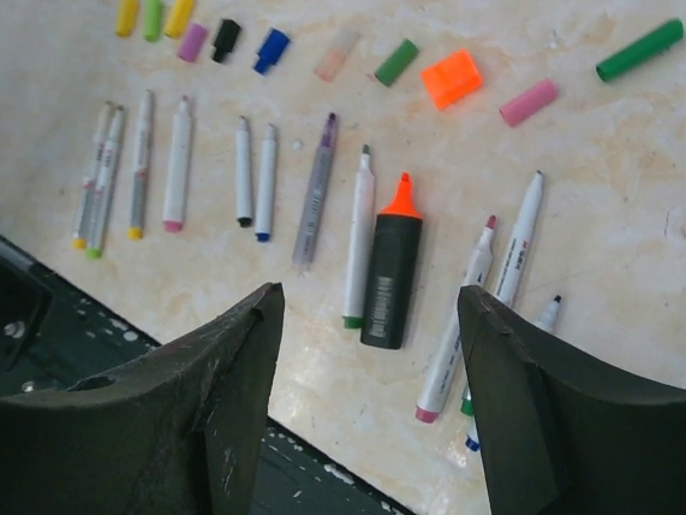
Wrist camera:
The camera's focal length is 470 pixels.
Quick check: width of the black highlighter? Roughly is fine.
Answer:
It measures about 27 millimeters.
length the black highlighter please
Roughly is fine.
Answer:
That's around 99 millimeters.
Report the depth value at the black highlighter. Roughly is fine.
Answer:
About 259 millimeters from the camera.
